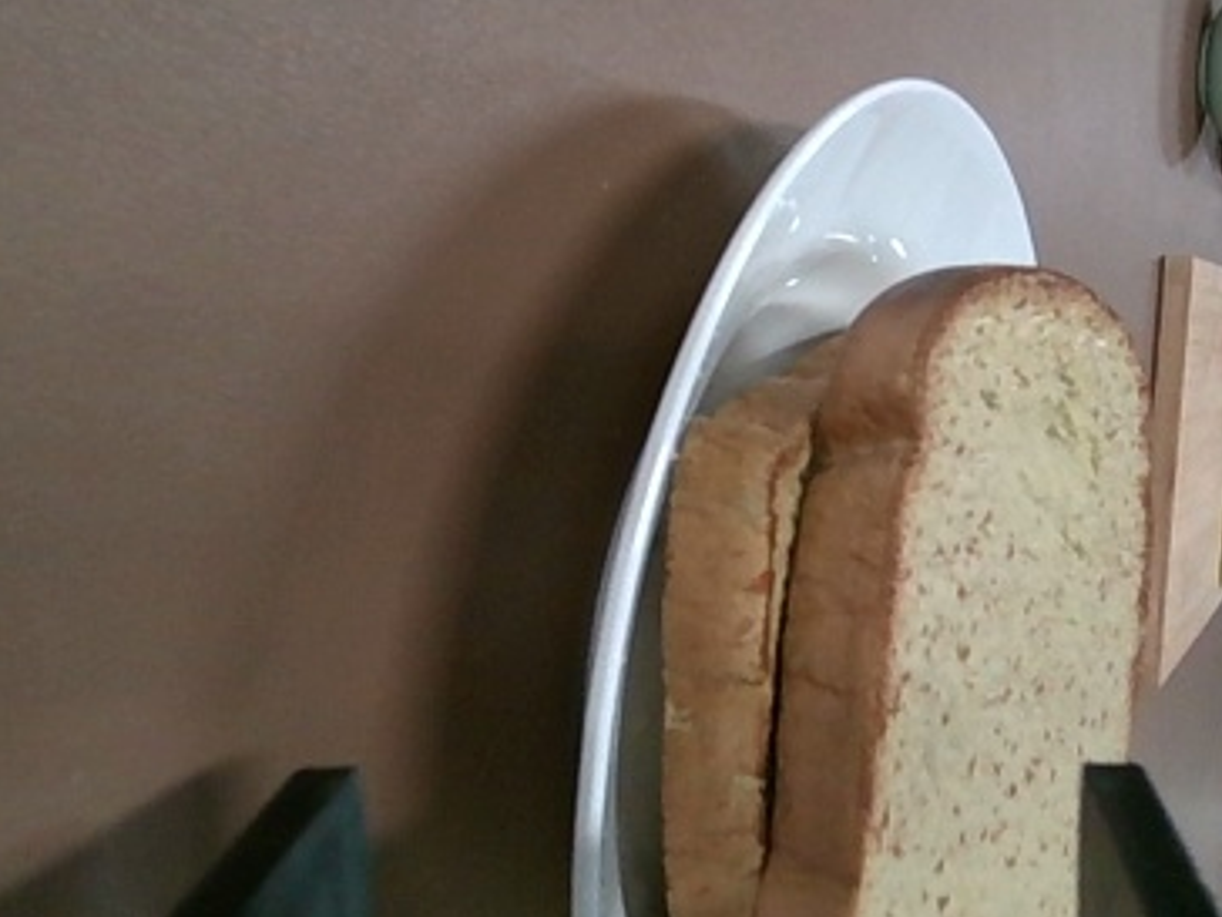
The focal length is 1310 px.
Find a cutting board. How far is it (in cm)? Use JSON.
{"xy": [1193, 418], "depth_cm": 76.1}
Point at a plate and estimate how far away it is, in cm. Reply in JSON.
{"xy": [898, 189], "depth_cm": 27.5}
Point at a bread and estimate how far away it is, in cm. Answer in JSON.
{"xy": [971, 542], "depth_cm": 22.2}
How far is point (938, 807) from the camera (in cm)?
21.7
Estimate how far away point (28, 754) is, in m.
0.130
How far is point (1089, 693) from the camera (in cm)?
26.3
